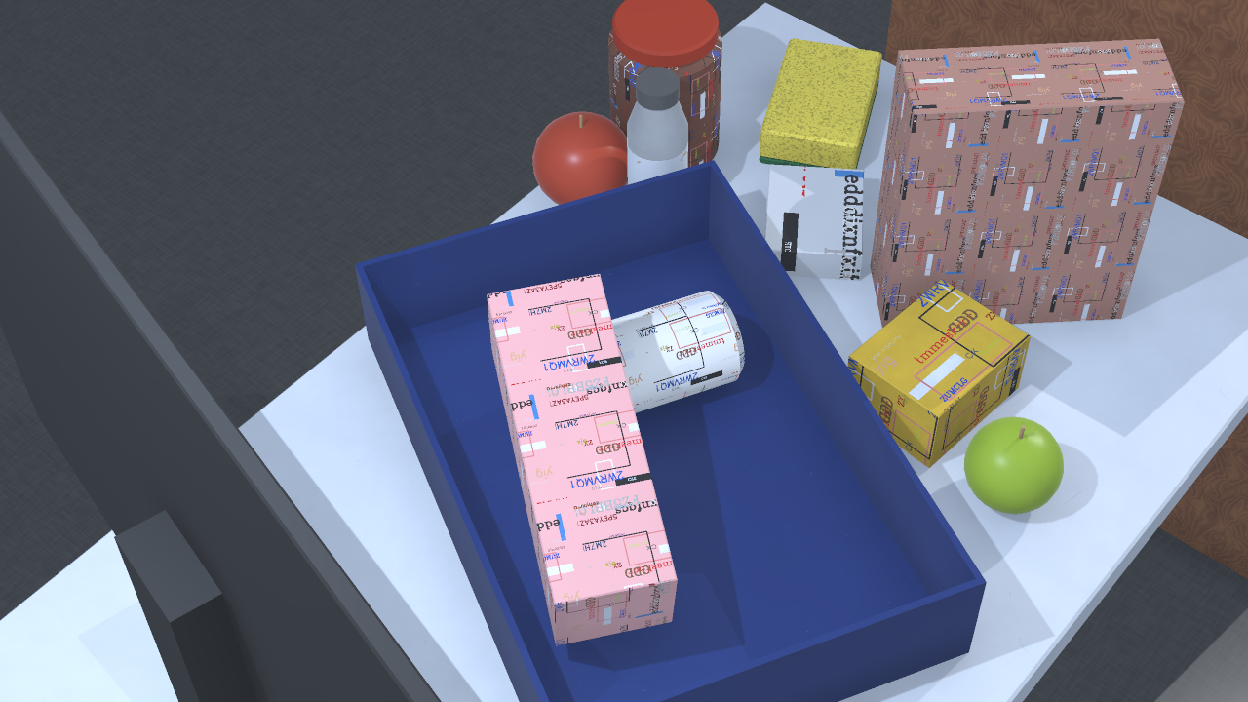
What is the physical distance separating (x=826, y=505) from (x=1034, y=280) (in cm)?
22.0

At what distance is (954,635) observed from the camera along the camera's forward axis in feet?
3.431

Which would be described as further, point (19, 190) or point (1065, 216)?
point (1065, 216)

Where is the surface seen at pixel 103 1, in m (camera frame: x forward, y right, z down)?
(2.529, -0.735, -0.494)

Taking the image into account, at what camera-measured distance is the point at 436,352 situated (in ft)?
4.031

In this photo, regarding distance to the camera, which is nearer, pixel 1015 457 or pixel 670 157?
pixel 1015 457

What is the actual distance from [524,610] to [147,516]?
0.933 ft

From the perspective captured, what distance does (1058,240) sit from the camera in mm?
1181

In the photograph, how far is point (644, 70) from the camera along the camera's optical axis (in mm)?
1223

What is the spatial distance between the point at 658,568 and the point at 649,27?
44.1 cm

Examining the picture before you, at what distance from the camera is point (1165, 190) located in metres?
1.622

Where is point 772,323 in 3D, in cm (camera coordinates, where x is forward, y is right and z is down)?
(121.8, 10.1, -1.9)

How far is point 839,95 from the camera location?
135.3cm

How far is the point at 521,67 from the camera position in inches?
95.37

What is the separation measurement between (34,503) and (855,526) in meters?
1.141

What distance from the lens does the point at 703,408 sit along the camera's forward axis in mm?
1193

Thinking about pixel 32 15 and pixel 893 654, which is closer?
pixel 893 654

